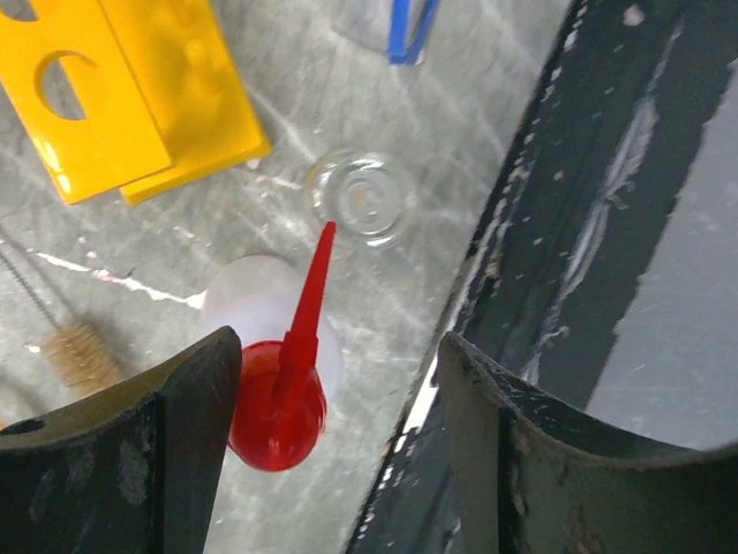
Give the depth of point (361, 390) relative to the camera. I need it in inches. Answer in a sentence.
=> Point (361, 390) is at a depth of 11.9 in.
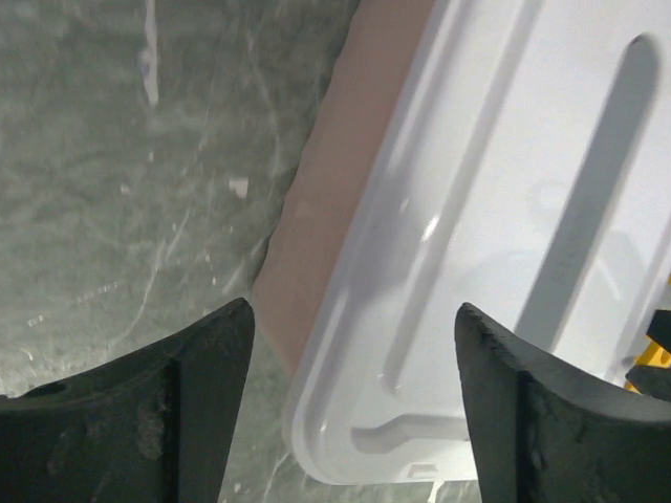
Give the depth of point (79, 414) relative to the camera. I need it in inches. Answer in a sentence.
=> Point (79, 414) is at a depth of 2.5 in.
